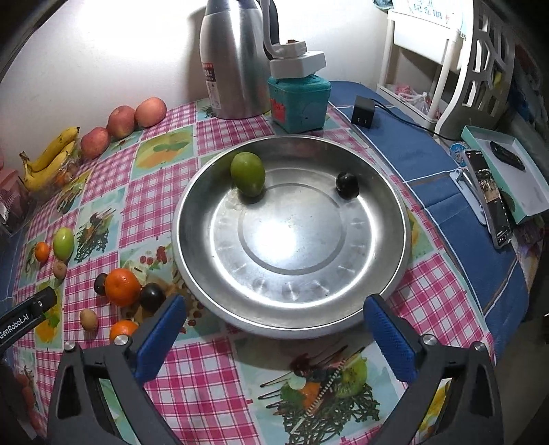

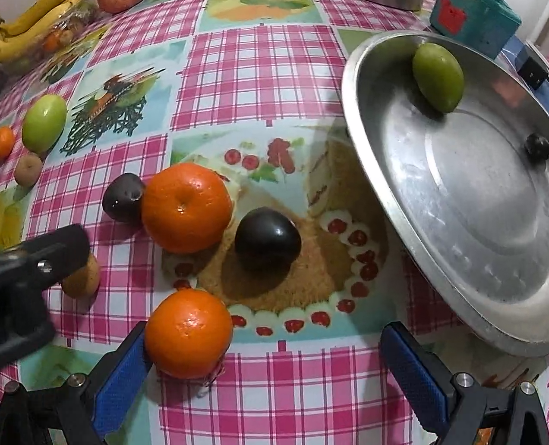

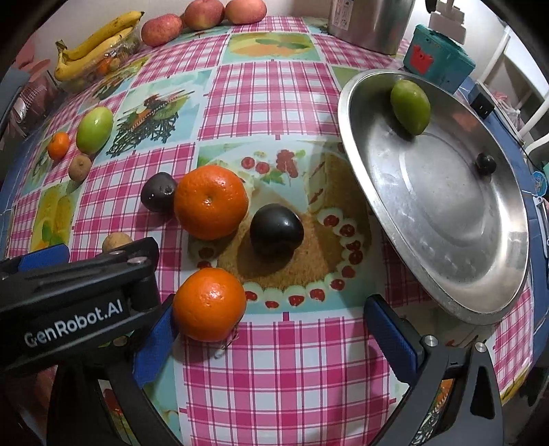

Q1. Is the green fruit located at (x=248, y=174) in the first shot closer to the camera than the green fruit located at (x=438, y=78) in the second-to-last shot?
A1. Nope.

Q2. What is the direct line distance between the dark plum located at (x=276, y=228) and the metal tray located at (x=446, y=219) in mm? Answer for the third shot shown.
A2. Approx. 136 mm.

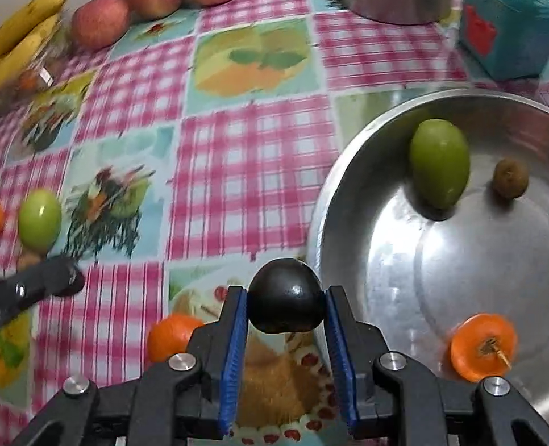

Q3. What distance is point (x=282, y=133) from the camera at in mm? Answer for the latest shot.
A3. Approx. 250 mm.

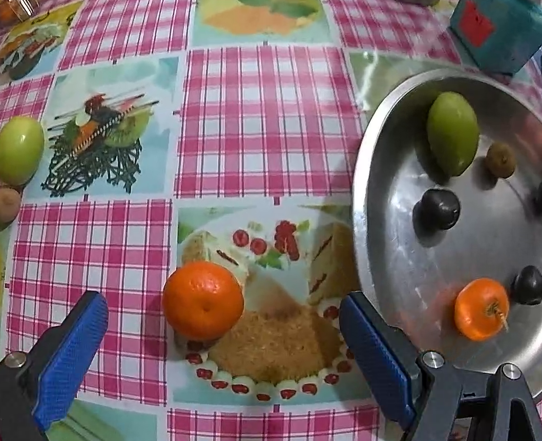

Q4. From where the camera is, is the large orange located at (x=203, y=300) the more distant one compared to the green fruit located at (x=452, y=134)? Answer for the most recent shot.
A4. Nope.

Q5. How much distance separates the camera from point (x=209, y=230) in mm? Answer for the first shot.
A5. Approx. 216 mm.

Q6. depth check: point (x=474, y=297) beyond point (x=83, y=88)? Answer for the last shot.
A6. Nope.

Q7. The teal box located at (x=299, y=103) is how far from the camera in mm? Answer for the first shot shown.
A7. Approx. 252 mm.

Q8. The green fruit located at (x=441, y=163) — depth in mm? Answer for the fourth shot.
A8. Approx. 182 mm.

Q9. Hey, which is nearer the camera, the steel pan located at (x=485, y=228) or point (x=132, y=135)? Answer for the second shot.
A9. The steel pan located at (x=485, y=228).

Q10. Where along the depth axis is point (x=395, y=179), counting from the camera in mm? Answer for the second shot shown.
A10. Approx. 130 mm.

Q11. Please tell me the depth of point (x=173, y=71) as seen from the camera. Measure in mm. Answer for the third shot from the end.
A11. Approx. 174 mm.

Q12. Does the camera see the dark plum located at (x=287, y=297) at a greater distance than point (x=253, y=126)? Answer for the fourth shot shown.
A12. Nope.

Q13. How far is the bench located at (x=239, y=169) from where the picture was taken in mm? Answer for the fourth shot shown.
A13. Approx. 243 mm.

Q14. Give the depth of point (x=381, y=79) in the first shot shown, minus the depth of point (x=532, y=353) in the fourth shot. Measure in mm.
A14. 279 mm.

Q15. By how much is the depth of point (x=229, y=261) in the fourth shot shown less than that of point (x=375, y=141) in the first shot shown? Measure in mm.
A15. 79 mm.

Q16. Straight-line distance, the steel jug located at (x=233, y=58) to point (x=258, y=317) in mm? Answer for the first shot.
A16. Approx. 362 mm.

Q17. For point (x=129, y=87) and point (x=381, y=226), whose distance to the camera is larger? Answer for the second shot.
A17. Point (x=129, y=87).

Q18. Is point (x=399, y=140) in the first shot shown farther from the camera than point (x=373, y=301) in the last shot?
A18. Yep.

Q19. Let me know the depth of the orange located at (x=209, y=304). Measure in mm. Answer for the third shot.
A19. Approx. 81 mm.

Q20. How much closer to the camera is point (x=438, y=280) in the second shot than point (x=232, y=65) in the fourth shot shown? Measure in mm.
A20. 208 mm.

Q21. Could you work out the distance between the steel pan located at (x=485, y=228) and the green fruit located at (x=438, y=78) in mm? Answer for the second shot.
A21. Approx. 101 mm.

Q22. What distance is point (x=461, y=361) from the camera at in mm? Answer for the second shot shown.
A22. Approx. 97 mm.

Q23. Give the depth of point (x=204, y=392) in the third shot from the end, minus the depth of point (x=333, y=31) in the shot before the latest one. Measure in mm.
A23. -195 mm.

